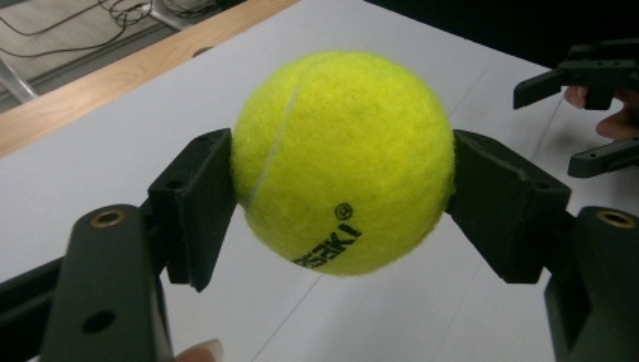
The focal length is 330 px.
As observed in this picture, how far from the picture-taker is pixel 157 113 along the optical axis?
0.342 meters

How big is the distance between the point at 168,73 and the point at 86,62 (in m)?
1.569

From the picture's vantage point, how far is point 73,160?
0.983 feet

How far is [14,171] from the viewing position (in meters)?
0.290

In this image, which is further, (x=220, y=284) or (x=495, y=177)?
(x=220, y=284)

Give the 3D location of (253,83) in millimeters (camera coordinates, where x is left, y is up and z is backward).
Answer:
(77, 115, -384)

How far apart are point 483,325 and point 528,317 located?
1.41 inches

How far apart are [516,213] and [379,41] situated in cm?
44.2

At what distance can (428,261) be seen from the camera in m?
0.257

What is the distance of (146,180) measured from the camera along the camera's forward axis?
28.8cm

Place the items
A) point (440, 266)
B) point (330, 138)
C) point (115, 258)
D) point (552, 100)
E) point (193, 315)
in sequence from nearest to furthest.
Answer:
1. point (115, 258)
2. point (330, 138)
3. point (193, 315)
4. point (440, 266)
5. point (552, 100)

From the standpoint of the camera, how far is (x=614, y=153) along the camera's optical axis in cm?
22.8

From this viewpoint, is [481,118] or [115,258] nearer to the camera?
[115,258]

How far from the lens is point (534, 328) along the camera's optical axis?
22.9 centimetres

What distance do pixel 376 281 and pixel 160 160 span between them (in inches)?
8.66

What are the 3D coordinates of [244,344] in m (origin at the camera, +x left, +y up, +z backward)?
(0.048, -0.107, -0.212)

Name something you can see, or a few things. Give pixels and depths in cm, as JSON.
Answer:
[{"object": "yellow tennis ball", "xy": [342, 159], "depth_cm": 8.2}]

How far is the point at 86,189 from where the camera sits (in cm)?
28.0
